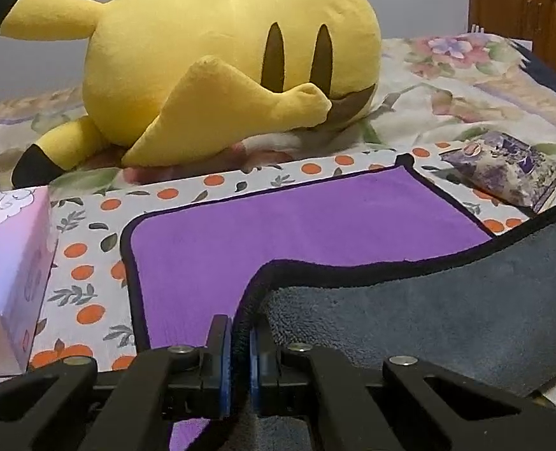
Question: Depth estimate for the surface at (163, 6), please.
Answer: About 49.1 centimetres

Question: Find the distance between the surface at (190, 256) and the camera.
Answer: About 36.3 centimetres

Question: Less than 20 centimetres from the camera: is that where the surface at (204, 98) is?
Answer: No

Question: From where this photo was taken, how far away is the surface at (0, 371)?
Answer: About 25.1 centimetres

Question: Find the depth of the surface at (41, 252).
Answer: About 32.3 centimetres

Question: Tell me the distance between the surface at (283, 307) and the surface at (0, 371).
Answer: About 20.6 centimetres

